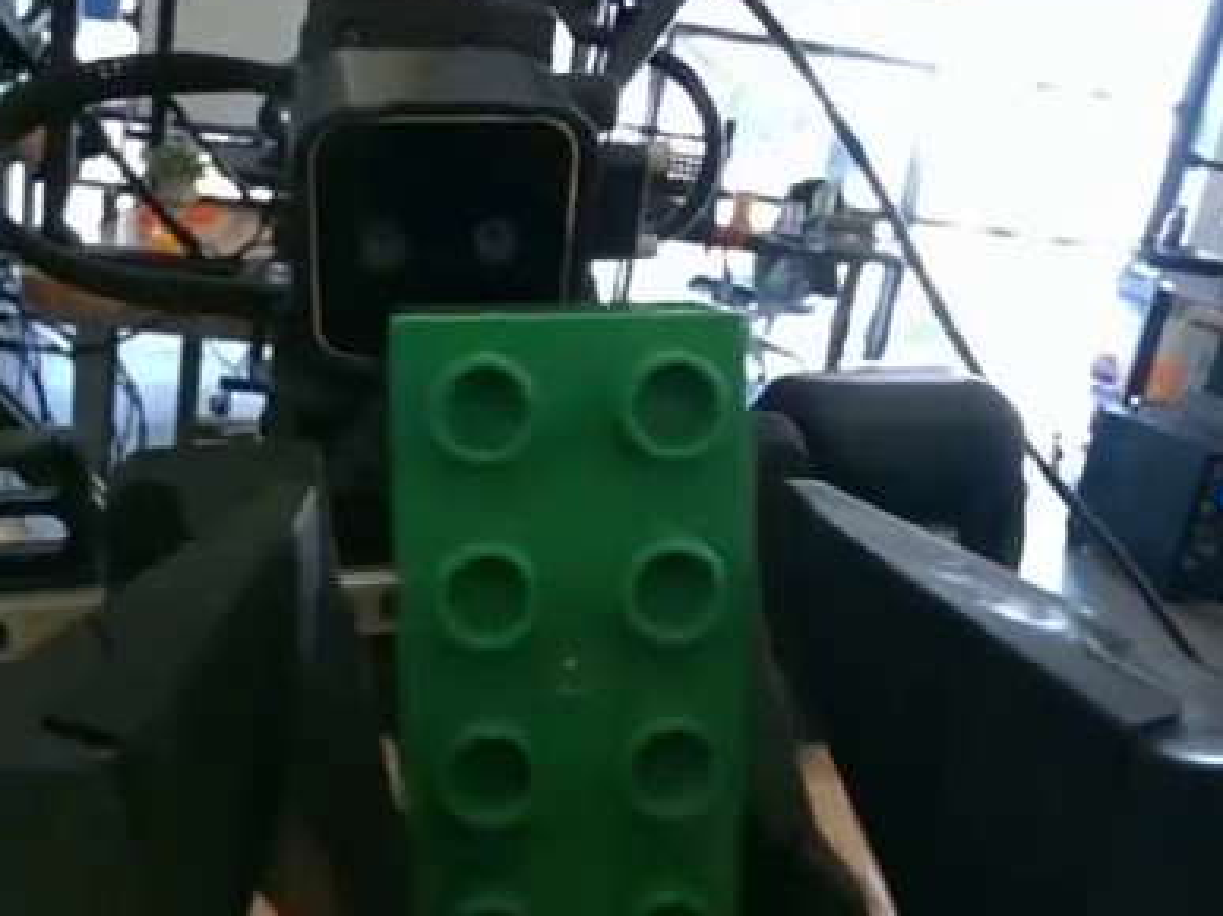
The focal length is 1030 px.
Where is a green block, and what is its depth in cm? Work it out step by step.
Location: (567, 418)
Opposite edges: (401, 633), (751, 622)
Span in the image = √((751 − 401)² + (633 − 622)²) = 350 px
Physical span ≈ 3.1 cm
Distance = focal length × physical span / span in the image = 1030 × 3.1 / 350 = 9.1 cm
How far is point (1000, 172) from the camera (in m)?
4.50
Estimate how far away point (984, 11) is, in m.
4.40
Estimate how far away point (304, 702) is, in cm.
9.7
